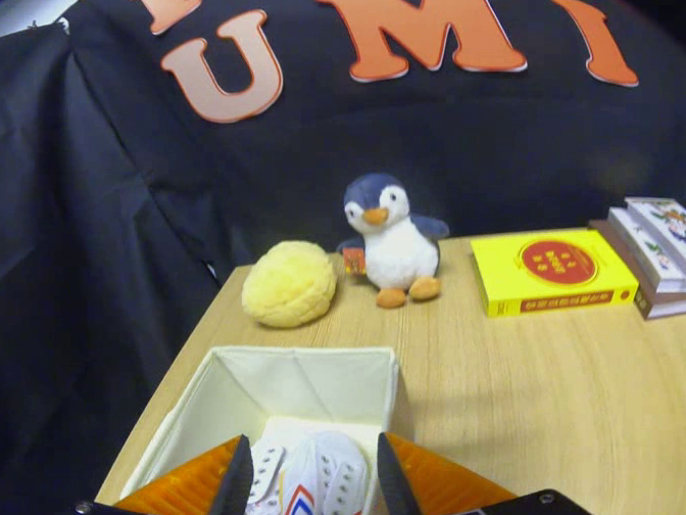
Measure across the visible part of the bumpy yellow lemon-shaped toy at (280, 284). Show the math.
Physical size ≈ 14.8 cm
Edges: (243, 284), (335, 284)
Size in the image = 335 - 243 = 92 px
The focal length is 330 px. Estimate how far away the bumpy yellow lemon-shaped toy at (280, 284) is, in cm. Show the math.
Depth = focal length · physical size / size in the image = 330 · 14.8 / 92 = 53.1 cm
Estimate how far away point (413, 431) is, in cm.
33.1
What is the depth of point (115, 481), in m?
0.383
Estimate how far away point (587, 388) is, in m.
0.287
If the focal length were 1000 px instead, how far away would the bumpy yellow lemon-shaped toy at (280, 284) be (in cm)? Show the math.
Depth = focal length · physical size / size in the image = 1000 · 14.8 / 92 = 160.9 cm
